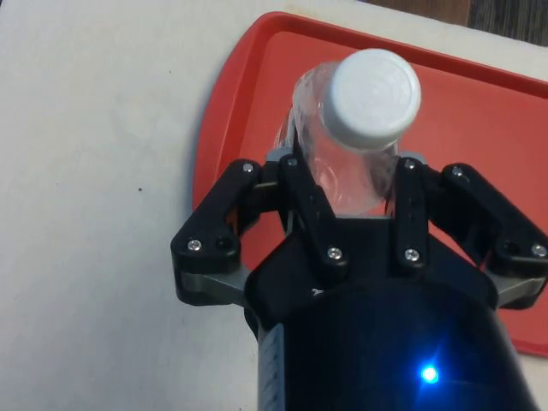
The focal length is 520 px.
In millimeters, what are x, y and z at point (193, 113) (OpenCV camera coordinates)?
(-75, -94, 479)

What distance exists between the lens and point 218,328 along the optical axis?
0.438 m

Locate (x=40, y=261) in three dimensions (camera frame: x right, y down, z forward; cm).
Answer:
(-19.5, 3.8, 43.6)

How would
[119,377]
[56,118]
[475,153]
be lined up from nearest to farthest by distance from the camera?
[119,377] < [56,118] < [475,153]

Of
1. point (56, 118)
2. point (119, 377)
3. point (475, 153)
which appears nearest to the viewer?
point (119, 377)

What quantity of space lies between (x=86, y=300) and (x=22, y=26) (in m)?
0.260

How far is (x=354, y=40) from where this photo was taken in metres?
0.507

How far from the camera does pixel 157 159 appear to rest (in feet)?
1.527

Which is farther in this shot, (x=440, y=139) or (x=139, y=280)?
(x=440, y=139)

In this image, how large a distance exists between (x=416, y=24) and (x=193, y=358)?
38.3 centimetres

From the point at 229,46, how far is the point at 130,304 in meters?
0.255

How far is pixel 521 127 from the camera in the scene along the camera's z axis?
50.6 centimetres

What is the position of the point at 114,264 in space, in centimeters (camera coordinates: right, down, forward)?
(-13.6, 4.1, 44.1)

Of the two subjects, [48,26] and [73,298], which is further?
[48,26]

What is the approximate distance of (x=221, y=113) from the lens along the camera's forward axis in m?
0.450

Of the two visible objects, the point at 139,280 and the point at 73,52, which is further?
the point at 73,52

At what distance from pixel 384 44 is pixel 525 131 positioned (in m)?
0.160

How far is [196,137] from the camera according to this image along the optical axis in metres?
0.474

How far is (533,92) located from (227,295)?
46.7 cm

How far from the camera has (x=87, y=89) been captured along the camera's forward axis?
473 mm

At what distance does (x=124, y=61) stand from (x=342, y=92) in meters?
0.370

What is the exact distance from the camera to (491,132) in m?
0.502

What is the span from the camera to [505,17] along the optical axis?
58.49 inches
